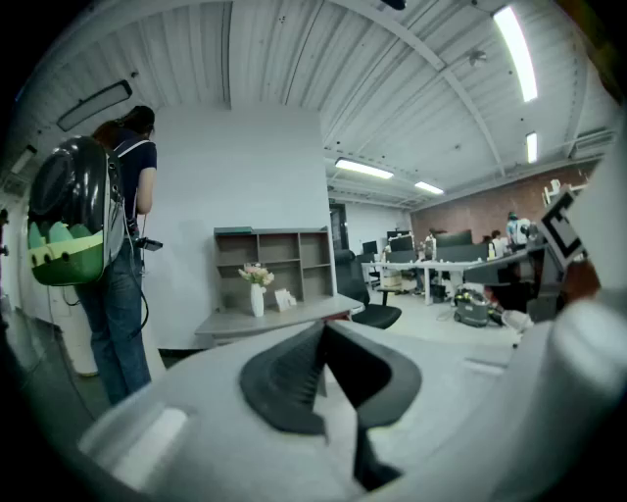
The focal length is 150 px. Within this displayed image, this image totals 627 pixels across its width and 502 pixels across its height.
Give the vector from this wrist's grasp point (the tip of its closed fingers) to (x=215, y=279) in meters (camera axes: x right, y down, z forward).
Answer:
(-0.747, 0.168, 0.813)

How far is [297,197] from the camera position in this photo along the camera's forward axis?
1266 millimetres

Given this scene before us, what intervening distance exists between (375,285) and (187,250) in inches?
156.04

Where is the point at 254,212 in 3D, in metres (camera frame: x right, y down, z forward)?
(-0.521, -0.299, 1.129)

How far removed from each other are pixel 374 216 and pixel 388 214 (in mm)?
637

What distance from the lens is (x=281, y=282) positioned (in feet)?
3.839

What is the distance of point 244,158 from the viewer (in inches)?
43.81

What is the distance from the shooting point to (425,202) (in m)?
4.352

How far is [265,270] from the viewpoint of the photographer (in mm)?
914

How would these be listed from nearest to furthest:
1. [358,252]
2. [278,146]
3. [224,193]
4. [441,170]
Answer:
[224,193]
[278,146]
[441,170]
[358,252]

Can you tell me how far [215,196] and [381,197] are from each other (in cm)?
446.5

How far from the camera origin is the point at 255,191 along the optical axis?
3.735 ft

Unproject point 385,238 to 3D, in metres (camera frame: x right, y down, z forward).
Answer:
(2.210, -0.337, 4.626)

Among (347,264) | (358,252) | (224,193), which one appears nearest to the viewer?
(224,193)

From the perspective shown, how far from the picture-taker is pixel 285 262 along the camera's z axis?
1.193 metres

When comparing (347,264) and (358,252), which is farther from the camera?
(358,252)

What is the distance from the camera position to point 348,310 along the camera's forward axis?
2.850 feet

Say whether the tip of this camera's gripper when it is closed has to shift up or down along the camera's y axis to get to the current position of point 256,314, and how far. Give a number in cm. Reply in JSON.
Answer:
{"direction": "down", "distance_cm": 35.0}

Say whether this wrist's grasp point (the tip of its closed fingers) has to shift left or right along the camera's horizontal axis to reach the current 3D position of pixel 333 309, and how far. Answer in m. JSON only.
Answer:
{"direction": "right", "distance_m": 0.088}

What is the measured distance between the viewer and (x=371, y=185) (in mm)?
3434

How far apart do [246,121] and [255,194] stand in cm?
85.0

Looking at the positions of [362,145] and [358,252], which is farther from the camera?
[358,252]

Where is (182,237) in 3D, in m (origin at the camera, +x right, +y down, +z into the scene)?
(-1.057, -0.087, 0.915)

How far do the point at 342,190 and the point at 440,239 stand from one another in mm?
2664

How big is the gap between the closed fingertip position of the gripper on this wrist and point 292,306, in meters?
0.992

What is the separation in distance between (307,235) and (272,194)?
18.22 inches

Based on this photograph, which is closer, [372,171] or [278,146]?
[278,146]
